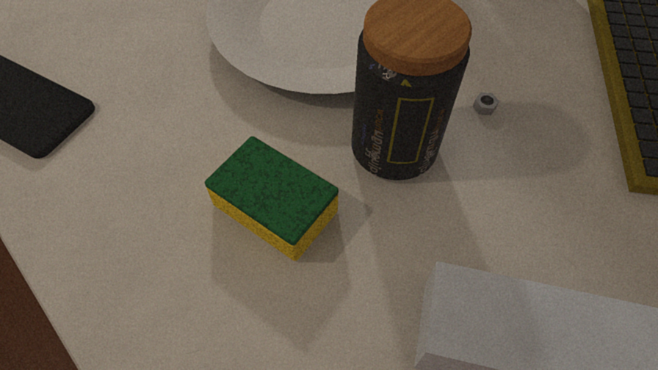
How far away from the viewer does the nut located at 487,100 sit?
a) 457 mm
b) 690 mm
a)
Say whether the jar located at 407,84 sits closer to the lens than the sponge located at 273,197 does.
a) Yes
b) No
a)
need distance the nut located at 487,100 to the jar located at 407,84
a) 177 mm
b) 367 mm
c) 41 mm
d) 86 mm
a)
